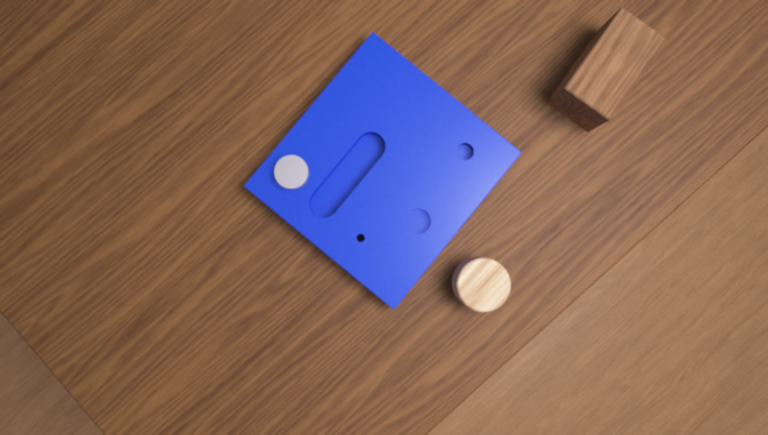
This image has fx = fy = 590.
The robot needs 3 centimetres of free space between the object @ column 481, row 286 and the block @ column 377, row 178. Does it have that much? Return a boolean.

False

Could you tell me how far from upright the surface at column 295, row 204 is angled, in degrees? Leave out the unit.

90

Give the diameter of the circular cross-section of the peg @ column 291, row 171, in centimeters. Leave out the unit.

3

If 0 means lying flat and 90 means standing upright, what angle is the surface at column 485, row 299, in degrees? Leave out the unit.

0

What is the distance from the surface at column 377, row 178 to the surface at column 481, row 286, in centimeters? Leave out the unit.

12

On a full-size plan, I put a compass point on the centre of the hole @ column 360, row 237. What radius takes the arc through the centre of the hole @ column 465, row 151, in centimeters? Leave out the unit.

11

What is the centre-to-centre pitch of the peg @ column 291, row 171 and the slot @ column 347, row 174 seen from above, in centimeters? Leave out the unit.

5

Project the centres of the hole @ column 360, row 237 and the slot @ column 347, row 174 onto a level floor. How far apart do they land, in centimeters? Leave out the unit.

5

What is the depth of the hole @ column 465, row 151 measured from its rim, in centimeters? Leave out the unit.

1

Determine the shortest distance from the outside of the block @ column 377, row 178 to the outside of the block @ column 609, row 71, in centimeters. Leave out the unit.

5

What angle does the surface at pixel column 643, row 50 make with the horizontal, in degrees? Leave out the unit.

0

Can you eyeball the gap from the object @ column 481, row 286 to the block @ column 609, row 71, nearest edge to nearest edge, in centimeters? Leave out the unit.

14

